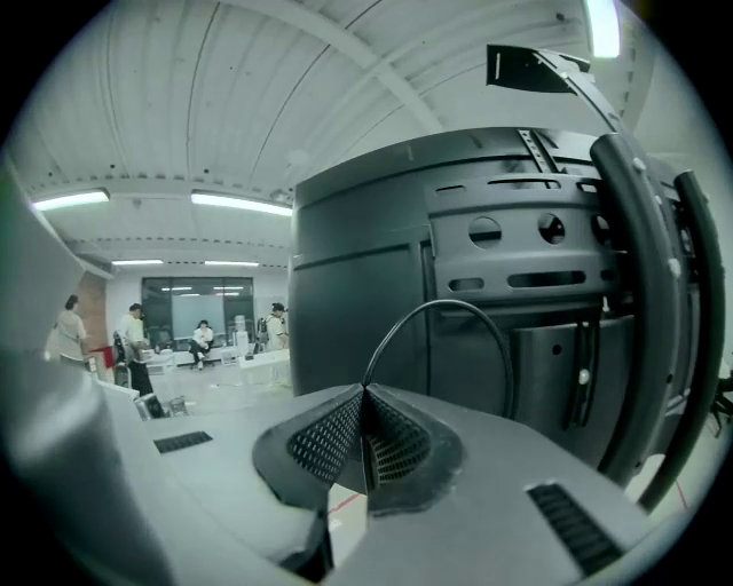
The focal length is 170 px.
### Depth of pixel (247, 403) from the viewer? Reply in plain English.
The camera is 6.8 feet from pixel (247, 403).

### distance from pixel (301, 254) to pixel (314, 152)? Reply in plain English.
They're about 5.8 feet apart.

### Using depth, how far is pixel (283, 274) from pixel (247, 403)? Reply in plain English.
About 13.5 feet, straight-line.

